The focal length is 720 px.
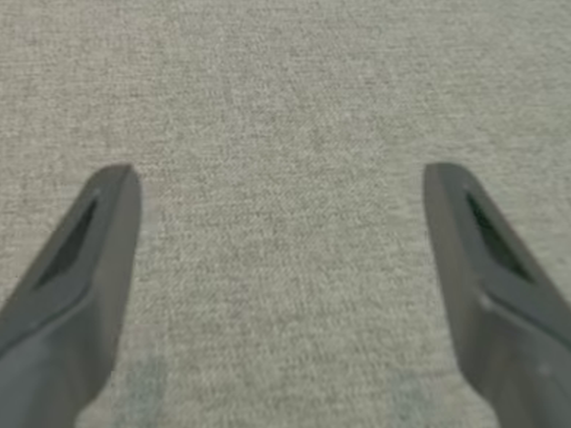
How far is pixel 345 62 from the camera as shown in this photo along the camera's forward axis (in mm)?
206

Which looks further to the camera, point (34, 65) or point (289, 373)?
point (34, 65)

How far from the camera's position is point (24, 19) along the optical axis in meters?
0.209

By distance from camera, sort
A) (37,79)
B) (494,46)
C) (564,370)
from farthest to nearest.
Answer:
(494,46) → (37,79) → (564,370)

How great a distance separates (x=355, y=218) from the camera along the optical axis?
16.5 centimetres

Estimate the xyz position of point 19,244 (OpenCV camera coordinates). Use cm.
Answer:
(-5.5, 0.6, 15.2)

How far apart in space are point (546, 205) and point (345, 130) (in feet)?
0.174

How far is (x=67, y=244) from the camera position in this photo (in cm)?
8.9

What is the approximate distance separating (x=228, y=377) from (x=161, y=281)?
0.025 meters

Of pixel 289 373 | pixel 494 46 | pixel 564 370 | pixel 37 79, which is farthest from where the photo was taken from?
pixel 494 46

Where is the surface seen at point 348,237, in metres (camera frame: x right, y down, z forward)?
(0.014, 0.005, 0.161)

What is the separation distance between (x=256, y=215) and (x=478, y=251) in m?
0.083

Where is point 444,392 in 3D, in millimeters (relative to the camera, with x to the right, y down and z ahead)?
(30, 33, 139)

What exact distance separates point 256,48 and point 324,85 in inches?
0.99

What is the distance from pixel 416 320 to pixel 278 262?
0.031m

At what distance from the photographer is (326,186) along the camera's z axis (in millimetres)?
171

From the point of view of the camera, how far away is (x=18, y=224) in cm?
15.6

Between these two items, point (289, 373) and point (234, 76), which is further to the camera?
point (234, 76)

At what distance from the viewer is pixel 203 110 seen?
0.186m

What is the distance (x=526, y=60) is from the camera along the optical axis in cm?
21.6

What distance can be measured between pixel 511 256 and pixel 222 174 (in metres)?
0.095

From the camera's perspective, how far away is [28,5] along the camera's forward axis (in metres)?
0.215
